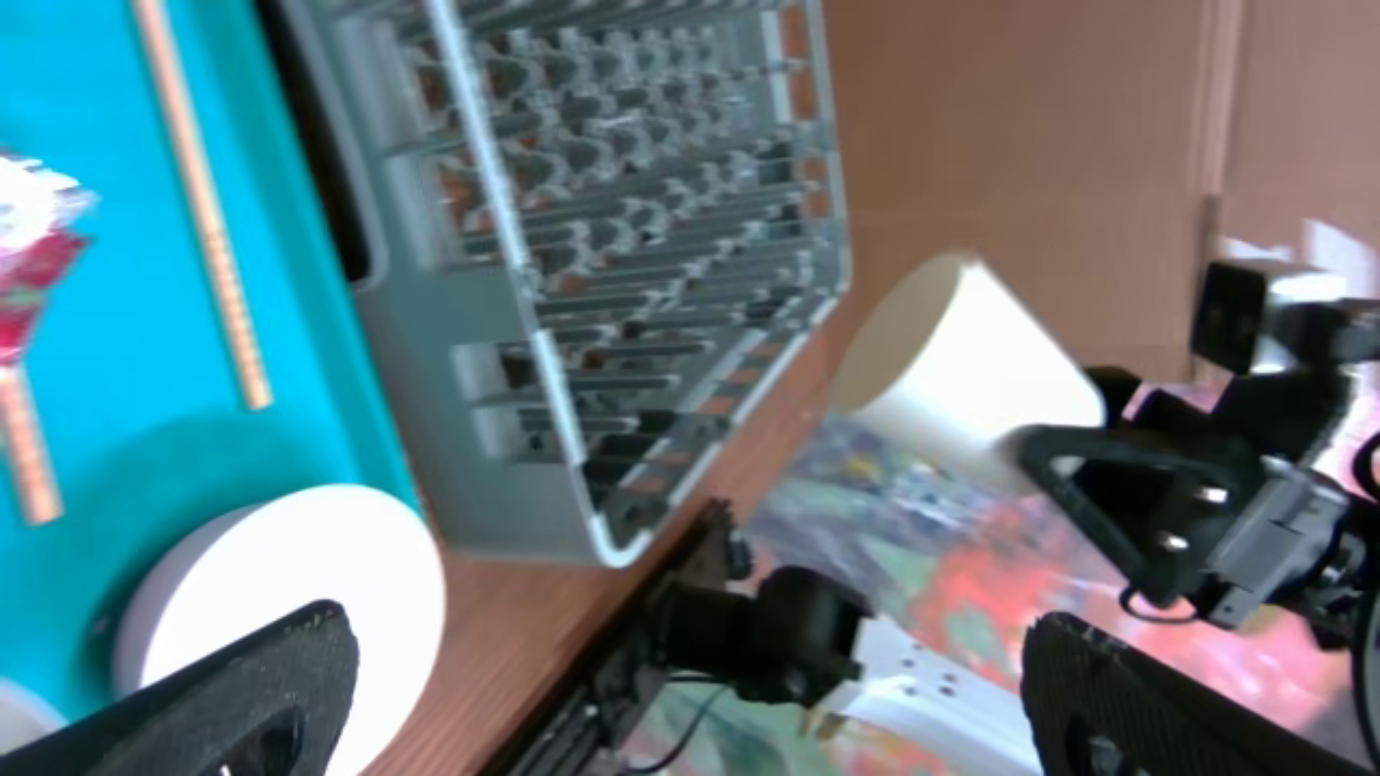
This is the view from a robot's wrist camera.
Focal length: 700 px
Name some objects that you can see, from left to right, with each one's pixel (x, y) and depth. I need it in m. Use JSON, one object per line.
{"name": "blue tray", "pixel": [149, 434], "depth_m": 0.256}
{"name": "wooden stick", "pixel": [177, 106], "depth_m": 0.261}
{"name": "gray dish rack", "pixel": [587, 240], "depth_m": 0.481}

